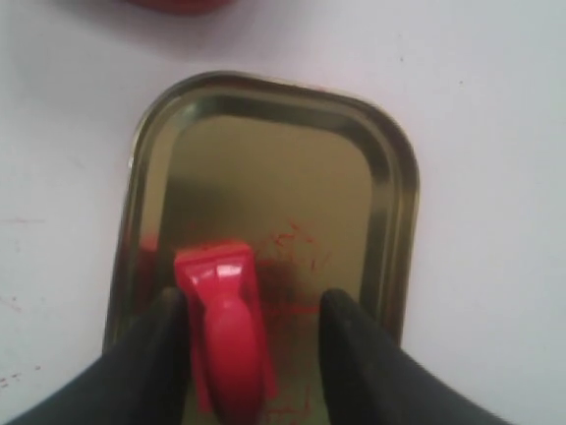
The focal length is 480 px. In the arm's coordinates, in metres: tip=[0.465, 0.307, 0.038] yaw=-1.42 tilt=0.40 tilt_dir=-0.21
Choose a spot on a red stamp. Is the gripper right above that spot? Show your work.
Red stamp: at (224, 345)
Where the gripper would land: (256, 350)
Offset right in the image ≈ -0.009 m
Offset up in the image ≈ 0.005 m
Image right, in the arm's axes = (cos(yaw), sin(yaw)) = (cos(-1.42), sin(-1.42)) = (0.150, -0.989)
Image up, in the arm's axes = (-sin(yaw), cos(yaw)) = (0.989, 0.150)
Move = offset right × image right + offset up × image up = -0.009 × (0.150, -0.989) + 0.005 × (0.989, 0.150) = (0.004, 0.010) m
New position = tip + move = (0.465, 0.307) + (0.004, 0.010) = (0.469, 0.317) m
Distance to move = √(0.004² + 0.010²) = 0.011 m
Lined up (within 0.02 m)? 0.011 < 0.02, so yes
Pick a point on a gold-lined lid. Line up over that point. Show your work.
Gold-lined lid: at (276, 107)
Where the gripper would land: (256, 350)
Offset right in the image ≈ 0.009 m
Offset up in the image ≈ 0.065 m
Image right, in the arm's axes = (cos(yaw), sin(yaw)) = (cos(-1.42), sin(-1.42)) = (0.150, -0.989)
Image up, in the arm's axes = (-sin(yaw), cos(yaw)) = (0.989, 0.150)
Move = offset right × image right + offset up × image up = 0.009 × (0.150, -0.989) + 0.065 × (0.989, 0.150) = (0.066, 0.001) m
New position = tip + move = (0.465, 0.307) + (0.066, 0.001) = (0.531, 0.308) m
Distance to move = √(0.066² + 0.001²) = 0.066 m
Lined up before moving (within 0.02 m)? 0.066 ≥ 0.02, so no
